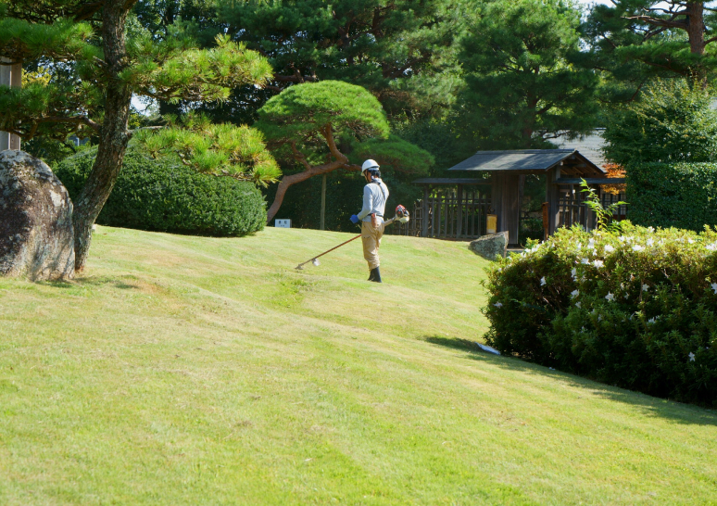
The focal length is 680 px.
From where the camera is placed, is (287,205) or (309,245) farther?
(287,205)

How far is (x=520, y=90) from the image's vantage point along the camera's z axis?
22.3m

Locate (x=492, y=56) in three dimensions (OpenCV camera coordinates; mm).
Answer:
(4391, -6427, 22422)

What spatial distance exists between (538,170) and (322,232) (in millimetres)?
6519

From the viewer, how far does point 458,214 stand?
2177cm

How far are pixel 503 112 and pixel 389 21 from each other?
489cm

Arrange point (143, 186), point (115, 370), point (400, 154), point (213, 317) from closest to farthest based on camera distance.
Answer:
point (115, 370) < point (213, 317) < point (143, 186) < point (400, 154)

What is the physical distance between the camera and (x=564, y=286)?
7.28 meters

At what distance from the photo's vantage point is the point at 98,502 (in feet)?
9.92

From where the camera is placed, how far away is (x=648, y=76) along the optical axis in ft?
68.9

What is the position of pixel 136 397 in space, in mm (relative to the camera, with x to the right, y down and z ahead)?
(-1347, 874, 4148)

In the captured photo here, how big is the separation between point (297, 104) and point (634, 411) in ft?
48.9

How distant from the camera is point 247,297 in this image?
851 cm

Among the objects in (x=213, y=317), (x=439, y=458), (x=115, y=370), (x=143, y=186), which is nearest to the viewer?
(x=439, y=458)

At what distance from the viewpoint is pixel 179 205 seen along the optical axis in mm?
13531

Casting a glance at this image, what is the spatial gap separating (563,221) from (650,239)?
14.4m

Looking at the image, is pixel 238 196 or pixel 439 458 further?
pixel 238 196

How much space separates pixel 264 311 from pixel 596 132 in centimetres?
2562

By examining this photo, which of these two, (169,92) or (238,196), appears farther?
(238,196)

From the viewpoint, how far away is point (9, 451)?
11.0 ft

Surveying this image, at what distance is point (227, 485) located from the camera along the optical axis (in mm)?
3283

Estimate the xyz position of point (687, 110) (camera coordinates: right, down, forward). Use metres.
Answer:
(7.99, -3.45, 16.58)

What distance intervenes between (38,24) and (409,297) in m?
5.78
